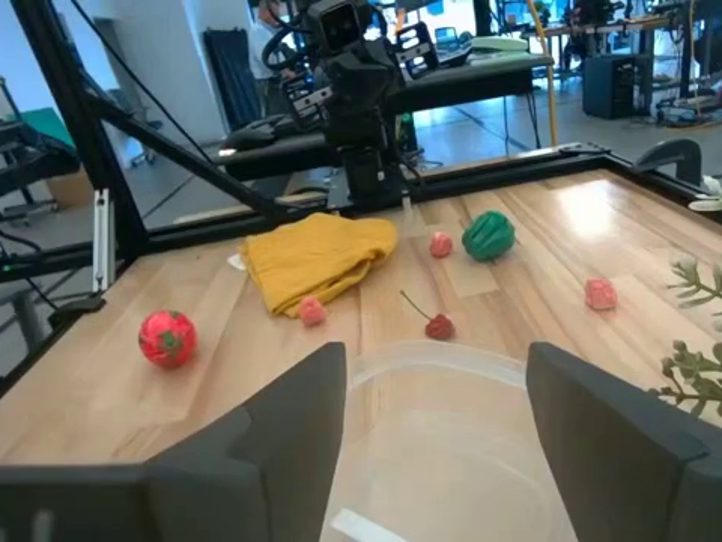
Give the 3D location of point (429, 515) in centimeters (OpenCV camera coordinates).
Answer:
(3.7, 13.1, 25.9)

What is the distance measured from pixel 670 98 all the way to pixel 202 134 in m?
4.609

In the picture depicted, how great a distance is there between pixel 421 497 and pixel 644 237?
1.262 feet

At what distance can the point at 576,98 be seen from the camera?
488.9 centimetres

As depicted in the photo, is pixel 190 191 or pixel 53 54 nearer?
pixel 53 54

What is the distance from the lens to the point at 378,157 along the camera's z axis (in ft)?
2.378

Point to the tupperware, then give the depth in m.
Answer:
(432,369), 0.365 m

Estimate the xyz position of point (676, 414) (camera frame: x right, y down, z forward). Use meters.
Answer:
(0.047, 0.021, 0.069)

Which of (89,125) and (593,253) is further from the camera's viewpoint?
(89,125)

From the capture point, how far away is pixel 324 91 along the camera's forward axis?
546 millimetres

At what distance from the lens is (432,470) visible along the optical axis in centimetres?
28.6

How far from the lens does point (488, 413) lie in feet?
1.044

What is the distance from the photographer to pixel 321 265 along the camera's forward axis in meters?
0.544

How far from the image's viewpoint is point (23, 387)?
47.6 cm

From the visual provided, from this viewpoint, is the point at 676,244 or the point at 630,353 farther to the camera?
the point at 676,244

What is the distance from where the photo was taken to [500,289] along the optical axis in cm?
46.1

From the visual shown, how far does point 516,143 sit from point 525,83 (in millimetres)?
2408

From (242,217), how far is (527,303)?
1.621 feet
